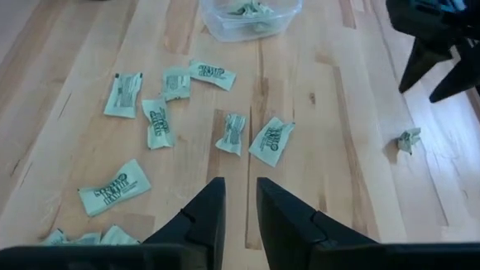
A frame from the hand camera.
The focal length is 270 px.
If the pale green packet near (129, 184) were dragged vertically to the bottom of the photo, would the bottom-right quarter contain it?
no
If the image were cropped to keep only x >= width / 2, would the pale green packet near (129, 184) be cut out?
yes
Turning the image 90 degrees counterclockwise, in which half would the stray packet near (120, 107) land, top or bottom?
bottom
